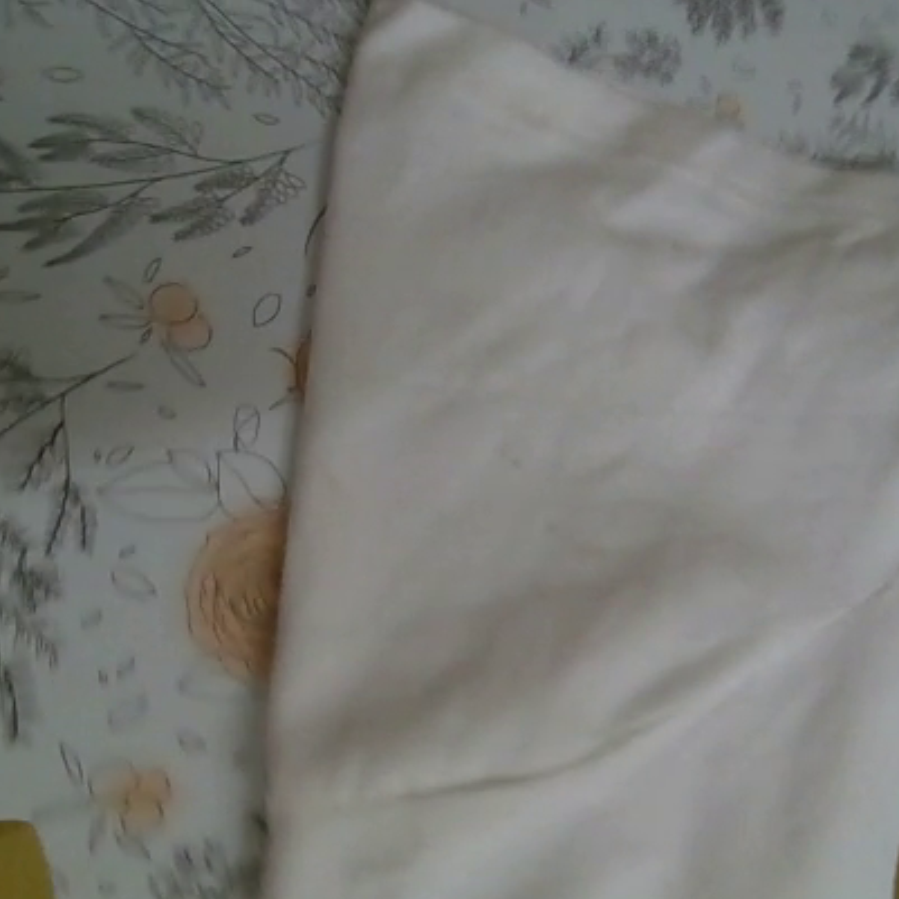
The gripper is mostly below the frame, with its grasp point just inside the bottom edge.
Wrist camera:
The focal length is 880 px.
Tell me the along-axis distance from the gripper's tips to the sleeve located at x=628, y=447. Use inches.
~5.8 inches.
How far left or right of the fingertips is the sleeve located at x=628, y=447 (inches)?
Right: 1.7 inches.
